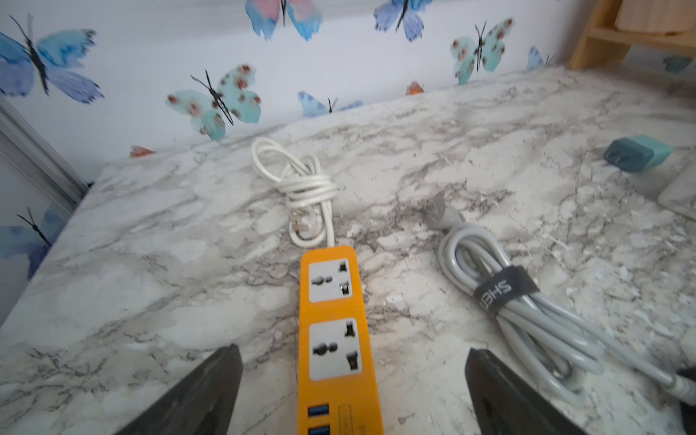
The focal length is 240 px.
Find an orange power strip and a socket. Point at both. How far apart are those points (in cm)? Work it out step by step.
Orange power strip: pixel (337, 397), depth ≈ 14.8 cm
Socket: pixel (330, 274), depth ≈ 20.3 cm
Gap in the image plane ≈ 5.9 cm
Depth gap = 20.3 - 14.8 = 5.5 cm
Total distance = √(gap in the image plane² + depth gap²) = √(5.9² + 5.5²) = 8.1 cm
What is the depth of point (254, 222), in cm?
29.8
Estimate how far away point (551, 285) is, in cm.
22.2
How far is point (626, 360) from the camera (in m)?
0.171
